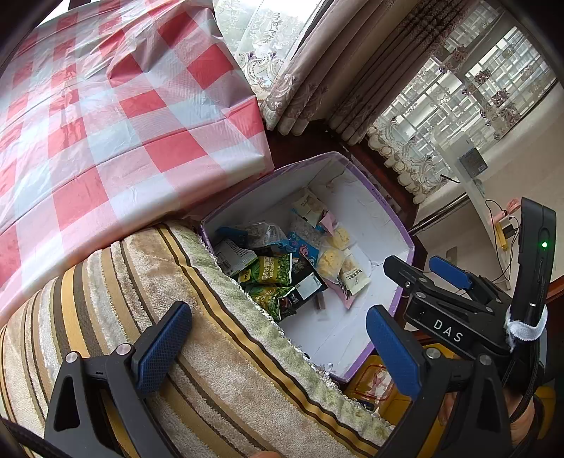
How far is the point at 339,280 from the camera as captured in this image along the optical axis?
1.206ft

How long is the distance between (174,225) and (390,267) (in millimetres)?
198

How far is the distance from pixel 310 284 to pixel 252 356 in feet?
0.718

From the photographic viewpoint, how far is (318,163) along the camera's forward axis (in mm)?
364

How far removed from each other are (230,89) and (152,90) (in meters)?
0.118

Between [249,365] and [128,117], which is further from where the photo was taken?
[128,117]

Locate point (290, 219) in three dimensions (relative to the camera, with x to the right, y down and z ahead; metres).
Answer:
(0.022, -0.043, 0.389)

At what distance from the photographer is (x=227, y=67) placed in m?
0.218

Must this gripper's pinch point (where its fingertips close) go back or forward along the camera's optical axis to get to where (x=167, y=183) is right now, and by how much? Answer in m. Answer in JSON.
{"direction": "forward", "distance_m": 0.044}

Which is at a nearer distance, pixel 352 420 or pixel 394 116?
pixel 352 420

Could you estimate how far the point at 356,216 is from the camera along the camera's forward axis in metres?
0.427

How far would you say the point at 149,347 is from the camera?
6.5cm

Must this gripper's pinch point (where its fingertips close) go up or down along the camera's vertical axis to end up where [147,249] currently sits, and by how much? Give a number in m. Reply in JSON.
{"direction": "up", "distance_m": 0.031}

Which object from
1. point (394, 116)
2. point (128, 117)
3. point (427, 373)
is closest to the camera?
point (427, 373)

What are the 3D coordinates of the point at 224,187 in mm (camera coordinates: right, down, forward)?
(-56, -58, 214)

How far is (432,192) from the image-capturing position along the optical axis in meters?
1.368

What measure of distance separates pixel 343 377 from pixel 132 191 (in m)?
0.285

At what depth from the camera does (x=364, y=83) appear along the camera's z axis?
1.091m

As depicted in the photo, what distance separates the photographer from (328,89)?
0.909m

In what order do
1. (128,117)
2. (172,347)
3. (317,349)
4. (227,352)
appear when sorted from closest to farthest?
(172,347) → (227,352) → (128,117) → (317,349)

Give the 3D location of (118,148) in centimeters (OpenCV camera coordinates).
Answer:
(-16.6, -9.9, 16.6)

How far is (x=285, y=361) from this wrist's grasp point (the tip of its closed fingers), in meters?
0.039

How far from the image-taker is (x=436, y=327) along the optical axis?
0.103 meters

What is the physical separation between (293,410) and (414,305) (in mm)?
96

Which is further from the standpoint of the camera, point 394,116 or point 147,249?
point 394,116

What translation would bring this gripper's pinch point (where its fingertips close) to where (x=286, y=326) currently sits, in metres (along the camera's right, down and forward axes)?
(0.012, 0.092, 0.184)

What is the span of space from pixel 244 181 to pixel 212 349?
0.189m
